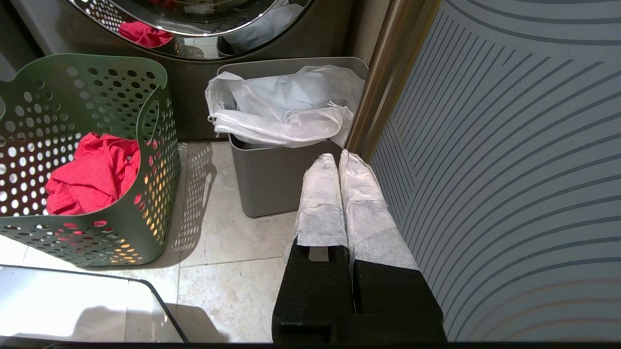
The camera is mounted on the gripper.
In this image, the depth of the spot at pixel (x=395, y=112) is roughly 433 millimetres.
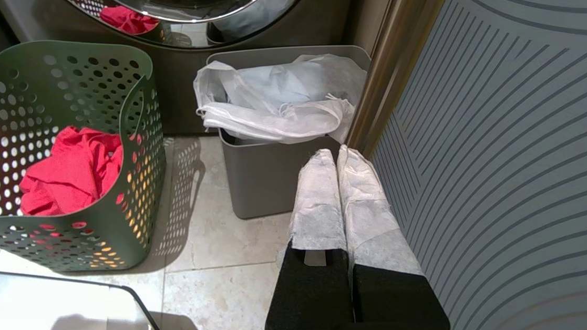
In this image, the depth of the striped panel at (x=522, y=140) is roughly 251 millimetres.
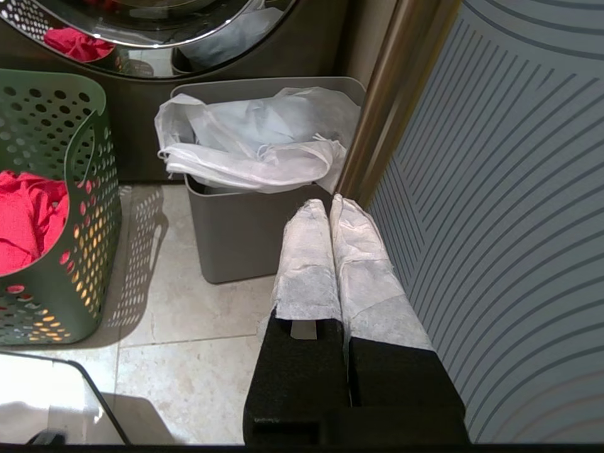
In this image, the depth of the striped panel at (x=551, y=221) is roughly 257 millimetres.
